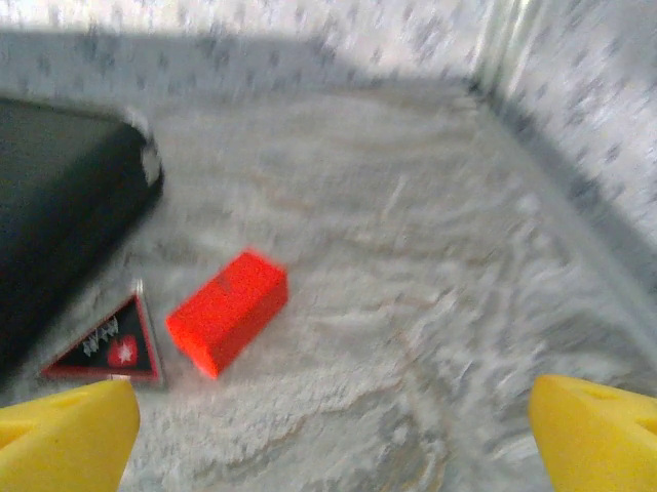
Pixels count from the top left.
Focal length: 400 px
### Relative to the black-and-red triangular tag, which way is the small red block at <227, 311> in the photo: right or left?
right

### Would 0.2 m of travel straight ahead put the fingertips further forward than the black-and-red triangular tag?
Yes

